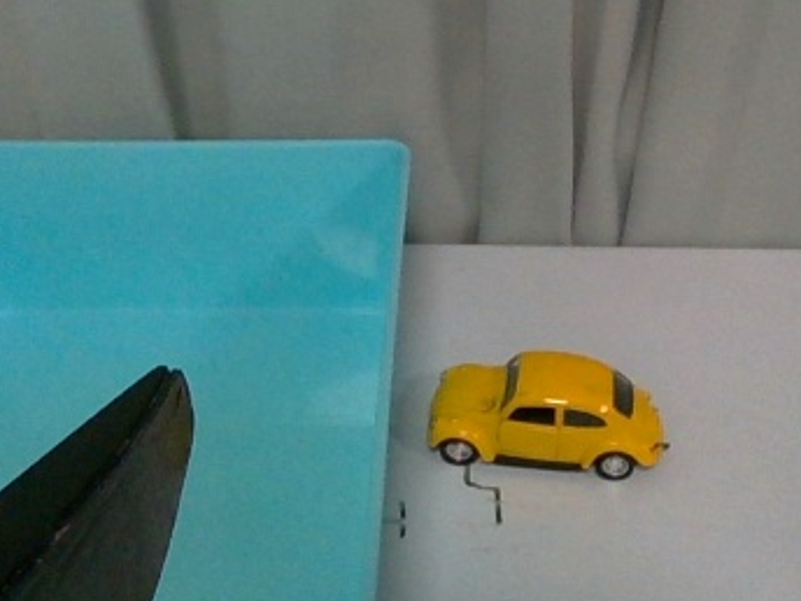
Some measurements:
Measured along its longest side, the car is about 10.1 cm.
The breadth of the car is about 4.9 cm.
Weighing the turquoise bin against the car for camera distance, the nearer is the car.
